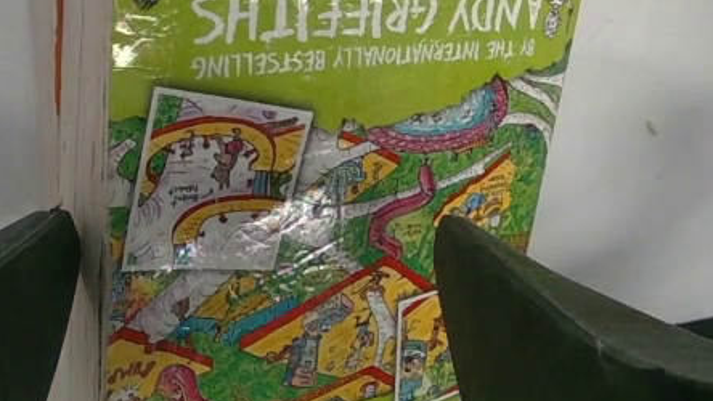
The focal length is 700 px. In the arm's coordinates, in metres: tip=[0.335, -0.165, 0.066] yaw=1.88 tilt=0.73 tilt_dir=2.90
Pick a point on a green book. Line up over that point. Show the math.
Green book: at (315, 32)
Spot straight below the gripper: (251, 223)
Error right in the picture ≈ 0.016 m
Error up in the picture ≈ 0.040 m
Picture right, in the arm's axes = (cos(yaw), sin(yaw)) = (cos(1.88), sin(1.88)) = (-0.304, 0.953)
Picture up, in the arm's axes = (-sin(yaw), cos(yaw)) = (-0.953, -0.304)
Move = error right · picture right + error up · picture up = 0.016 · (-0.304, 0.953) + 0.040 · (-0.953, -0.304) = (-0.043, 0.003) m
Goal = tip + move = (0.335, -0.165) + (-0.043, 0.003) = (0.292, -0.162) m
Length of the move = √((-0.043)² + 0.003²) = 0.043 m
Lined up already (within 0.02 m)? 0.043 ≥ 0.02, so no
